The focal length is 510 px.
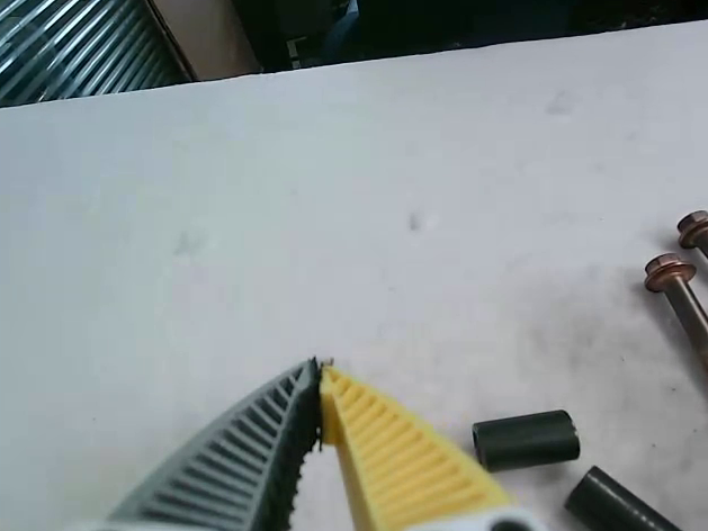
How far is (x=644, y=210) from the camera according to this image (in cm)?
26.9

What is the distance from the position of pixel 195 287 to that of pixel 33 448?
10.9cm

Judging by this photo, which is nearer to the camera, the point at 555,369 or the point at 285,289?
the point at 555,369

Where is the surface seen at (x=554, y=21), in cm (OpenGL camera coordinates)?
(21.3, 25.9, -54.5)

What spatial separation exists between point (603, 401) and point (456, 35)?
0.509m

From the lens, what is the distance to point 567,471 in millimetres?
187

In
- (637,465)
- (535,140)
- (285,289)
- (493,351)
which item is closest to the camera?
(637,465)

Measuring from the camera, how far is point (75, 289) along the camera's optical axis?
0.311 m

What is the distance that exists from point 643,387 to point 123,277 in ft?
0.920

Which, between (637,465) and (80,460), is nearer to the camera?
(637,465)

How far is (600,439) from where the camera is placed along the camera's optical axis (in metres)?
0.190

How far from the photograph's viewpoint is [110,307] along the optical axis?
0.295m

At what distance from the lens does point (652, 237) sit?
0.839 ft

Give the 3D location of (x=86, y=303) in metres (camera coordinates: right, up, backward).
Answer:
(-0.158, -0.022, -0.301)

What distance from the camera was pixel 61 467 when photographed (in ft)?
0.749

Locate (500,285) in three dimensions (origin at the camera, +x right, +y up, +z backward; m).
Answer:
(0.072, -0.010, -0.251)

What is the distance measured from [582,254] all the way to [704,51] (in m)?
0.252

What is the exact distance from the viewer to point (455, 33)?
1.951 feet

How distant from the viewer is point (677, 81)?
1.167 feet

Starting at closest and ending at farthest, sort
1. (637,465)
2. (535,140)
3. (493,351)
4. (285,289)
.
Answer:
(637,465) → (493,351) → (285,289) → (535,140)

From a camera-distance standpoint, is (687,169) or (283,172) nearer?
(687,169)

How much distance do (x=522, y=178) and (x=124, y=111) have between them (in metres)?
0.374

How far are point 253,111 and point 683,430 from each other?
0.375m
